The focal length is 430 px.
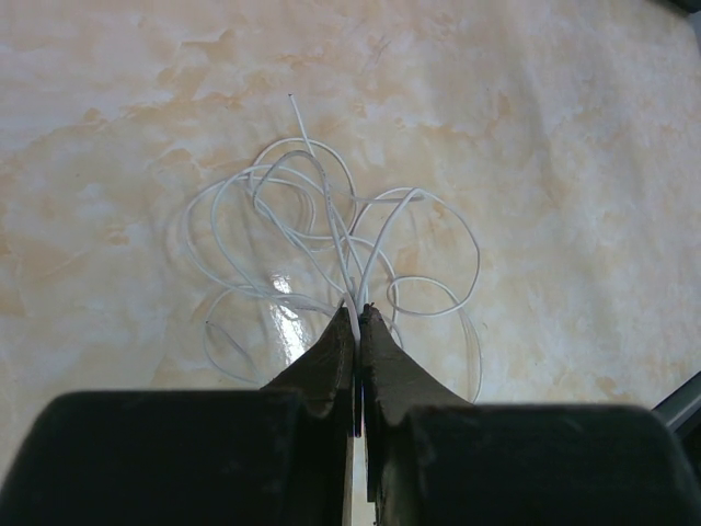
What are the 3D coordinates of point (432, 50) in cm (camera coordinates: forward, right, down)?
(29.1, 5.2, -14.6)

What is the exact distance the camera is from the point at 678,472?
0.030 m

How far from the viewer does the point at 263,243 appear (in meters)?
0.210

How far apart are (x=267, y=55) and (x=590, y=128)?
0.307 metres

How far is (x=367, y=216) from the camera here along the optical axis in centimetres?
24.4

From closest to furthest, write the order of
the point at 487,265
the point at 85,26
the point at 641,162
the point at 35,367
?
the point at 35,367, the point at 85,26, the point at 487,265, the point at 641,162

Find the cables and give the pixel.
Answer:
(328,247)

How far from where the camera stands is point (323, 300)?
8.77 inches

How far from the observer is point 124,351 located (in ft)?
0.567

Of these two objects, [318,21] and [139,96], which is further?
[318,21]

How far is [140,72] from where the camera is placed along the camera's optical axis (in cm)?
19.0

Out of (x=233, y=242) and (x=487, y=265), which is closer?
(x=233, y=242)

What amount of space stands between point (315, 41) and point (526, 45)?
0.203m

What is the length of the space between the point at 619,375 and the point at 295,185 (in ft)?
1.038

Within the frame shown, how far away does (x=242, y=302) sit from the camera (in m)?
0.201

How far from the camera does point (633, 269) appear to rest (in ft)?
1.286

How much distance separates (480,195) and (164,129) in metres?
0.202

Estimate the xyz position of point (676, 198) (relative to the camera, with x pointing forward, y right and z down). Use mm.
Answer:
(460, 348, -70)
